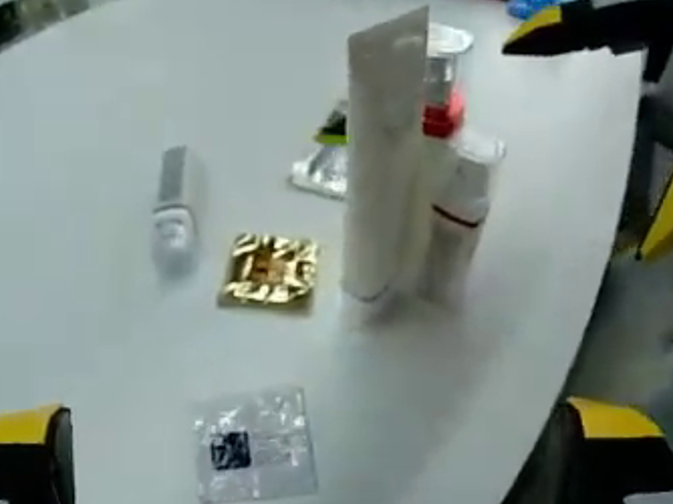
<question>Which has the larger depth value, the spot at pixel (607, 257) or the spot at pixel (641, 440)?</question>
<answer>the spot at pixel (607, 257)</answer>
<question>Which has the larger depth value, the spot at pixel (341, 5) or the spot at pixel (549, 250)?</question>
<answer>the spot at pixel (341, 5)</answer>
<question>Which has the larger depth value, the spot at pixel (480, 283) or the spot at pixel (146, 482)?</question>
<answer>the spot at pixel (480, 283)</answer>
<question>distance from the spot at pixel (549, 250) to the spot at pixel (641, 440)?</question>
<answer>26.0 centimetres</answer>
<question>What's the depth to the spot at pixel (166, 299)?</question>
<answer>27.9 centimetres</answer>
